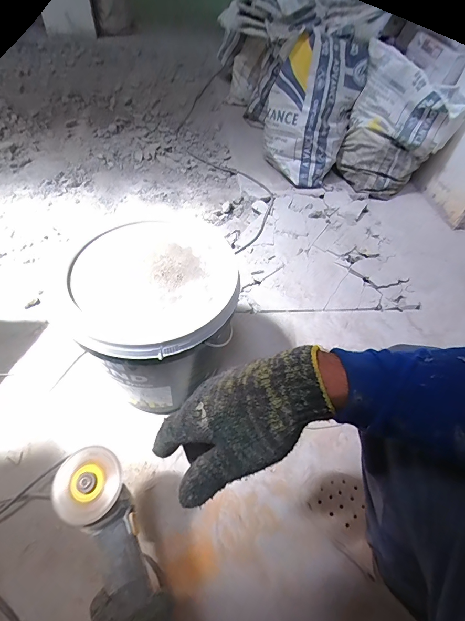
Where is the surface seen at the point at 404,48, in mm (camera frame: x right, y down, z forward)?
(613, -930, 1219)

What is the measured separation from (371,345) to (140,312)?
0.689m

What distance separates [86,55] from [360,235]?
2.162m

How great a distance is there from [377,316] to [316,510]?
1.861ft

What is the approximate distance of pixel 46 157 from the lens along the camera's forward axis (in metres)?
1.406

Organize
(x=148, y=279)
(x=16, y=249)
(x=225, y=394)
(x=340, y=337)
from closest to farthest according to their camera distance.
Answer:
(x=225, y=394) → (x=148, y=279) → (x=340, y=337) → (x=16, y=249)

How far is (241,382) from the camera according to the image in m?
0.273

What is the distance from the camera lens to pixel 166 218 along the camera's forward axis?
4.018 feet

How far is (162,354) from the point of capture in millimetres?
508

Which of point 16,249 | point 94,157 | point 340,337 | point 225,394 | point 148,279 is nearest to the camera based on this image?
point 225,394

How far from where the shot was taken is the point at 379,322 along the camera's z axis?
981mm

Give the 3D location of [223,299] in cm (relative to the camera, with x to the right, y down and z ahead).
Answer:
(-1.4, -1.8, 55.3)

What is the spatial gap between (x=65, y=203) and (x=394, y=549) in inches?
52.83

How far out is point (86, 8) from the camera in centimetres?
210.8

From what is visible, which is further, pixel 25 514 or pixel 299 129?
pixel 299 129

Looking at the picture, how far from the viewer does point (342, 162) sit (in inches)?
54.34

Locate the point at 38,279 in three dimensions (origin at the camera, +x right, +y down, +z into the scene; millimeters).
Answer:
(-573, -90, 1010)

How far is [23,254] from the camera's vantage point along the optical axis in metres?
1.079

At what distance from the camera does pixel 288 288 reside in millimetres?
1033

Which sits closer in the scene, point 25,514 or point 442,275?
point 25,514

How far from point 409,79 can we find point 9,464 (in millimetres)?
1514

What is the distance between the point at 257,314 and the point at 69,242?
66.0cm

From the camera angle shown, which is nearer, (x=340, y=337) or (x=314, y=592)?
(x=314, y=592)
